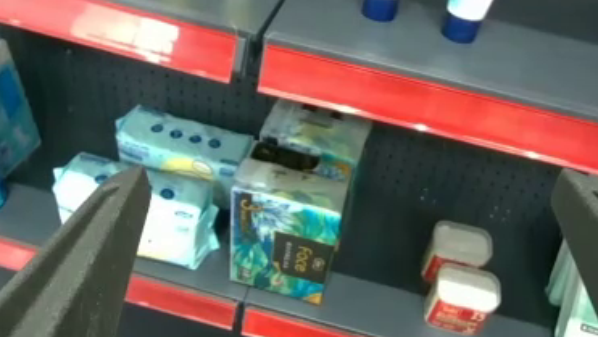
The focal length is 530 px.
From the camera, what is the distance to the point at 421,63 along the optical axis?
44.7cm

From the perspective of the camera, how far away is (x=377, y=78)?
439 mm

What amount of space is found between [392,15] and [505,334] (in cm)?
49.0

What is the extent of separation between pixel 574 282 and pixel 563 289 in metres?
0.031

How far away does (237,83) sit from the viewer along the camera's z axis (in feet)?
2.735

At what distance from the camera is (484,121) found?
433 mm

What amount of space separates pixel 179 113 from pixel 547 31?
0.580 m

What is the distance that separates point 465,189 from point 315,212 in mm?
371

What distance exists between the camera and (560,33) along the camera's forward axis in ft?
1.739

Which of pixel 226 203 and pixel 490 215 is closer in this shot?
pixel 226 203

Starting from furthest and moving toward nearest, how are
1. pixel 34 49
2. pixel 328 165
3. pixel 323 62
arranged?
pixel 34 49
pixel 328 165
pixel 323 62

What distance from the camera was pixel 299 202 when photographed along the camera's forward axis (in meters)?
0.604

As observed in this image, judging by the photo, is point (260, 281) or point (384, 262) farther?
point (384, 262)

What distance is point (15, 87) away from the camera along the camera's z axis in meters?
0.797

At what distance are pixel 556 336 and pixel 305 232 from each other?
398mm

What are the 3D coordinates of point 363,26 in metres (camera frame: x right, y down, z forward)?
(0.060, -0.128, 0.486)

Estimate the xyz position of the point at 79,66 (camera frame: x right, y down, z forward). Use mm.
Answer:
(-353, -163, 879)

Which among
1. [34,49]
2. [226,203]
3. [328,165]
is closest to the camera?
[328,165]

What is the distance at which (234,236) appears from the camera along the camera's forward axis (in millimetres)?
664

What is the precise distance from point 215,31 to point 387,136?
17.79 inches

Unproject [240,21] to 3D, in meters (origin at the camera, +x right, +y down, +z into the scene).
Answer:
(-0.048, -0.124, 0.461)

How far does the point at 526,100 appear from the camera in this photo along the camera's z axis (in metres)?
0.426

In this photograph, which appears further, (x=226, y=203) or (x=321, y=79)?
(x=226, y=203)
